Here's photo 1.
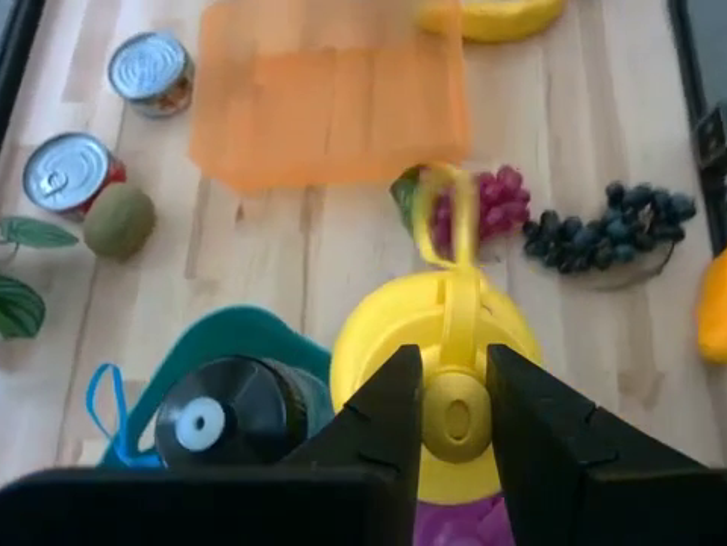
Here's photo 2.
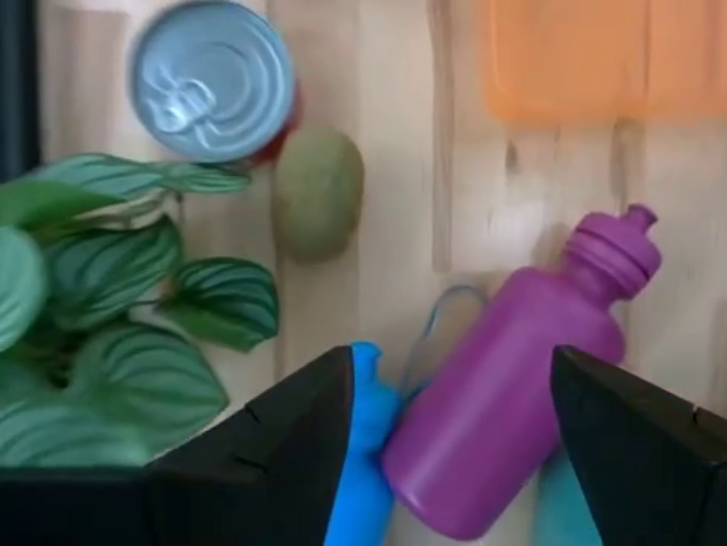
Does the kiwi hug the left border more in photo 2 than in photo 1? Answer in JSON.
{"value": "no"}
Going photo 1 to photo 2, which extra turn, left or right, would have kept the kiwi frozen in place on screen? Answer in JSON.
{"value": "right"}
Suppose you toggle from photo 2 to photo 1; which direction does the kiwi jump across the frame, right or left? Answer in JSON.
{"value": "left"}
